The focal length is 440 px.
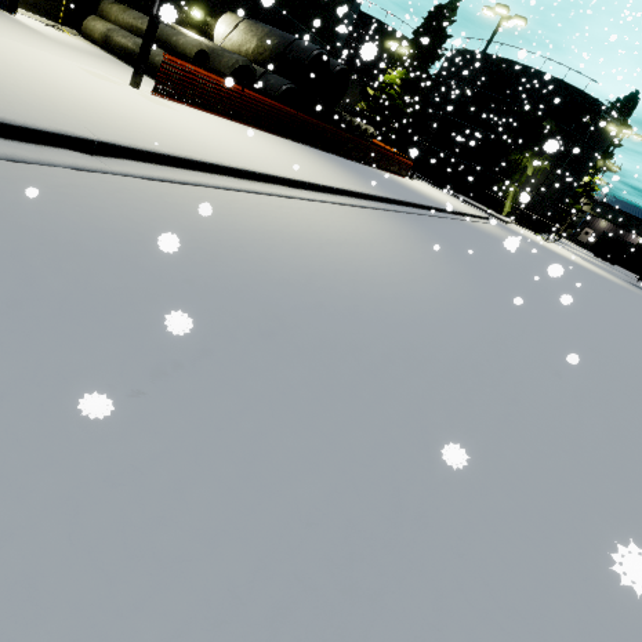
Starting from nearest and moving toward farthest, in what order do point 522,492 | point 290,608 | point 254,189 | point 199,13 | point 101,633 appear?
point 101,633 → point 290,608 → point 522,492 → point 254,189 → point 199,13

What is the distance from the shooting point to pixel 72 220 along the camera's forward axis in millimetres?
3447

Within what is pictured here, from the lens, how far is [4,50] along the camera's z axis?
6543mm

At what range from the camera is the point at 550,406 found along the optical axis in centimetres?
516

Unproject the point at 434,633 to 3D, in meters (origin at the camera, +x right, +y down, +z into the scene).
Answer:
(0.46, 1.30, 2.08)

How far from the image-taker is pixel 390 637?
1.95 meters

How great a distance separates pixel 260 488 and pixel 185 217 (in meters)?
3.39

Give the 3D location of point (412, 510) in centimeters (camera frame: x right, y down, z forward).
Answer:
(49, 103, 265)

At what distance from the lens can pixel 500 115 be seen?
4062 centimetres

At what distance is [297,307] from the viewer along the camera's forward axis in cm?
415

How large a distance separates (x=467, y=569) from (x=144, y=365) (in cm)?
201

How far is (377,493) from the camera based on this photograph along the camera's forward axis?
102 inches

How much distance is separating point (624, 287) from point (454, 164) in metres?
18.1

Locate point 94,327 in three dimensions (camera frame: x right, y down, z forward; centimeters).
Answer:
(-135, 4, 253)

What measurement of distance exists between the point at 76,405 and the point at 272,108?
13.3 m

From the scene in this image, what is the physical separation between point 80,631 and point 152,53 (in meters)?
16.5

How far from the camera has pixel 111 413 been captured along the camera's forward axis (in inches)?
82.9

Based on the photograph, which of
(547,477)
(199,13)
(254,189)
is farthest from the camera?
(199,13)

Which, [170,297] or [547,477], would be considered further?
[547,477]

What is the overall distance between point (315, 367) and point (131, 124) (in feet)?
16.8

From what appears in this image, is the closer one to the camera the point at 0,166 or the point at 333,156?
the point at 0,166

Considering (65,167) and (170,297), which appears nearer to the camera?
(170,297)

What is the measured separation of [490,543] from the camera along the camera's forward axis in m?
2.74
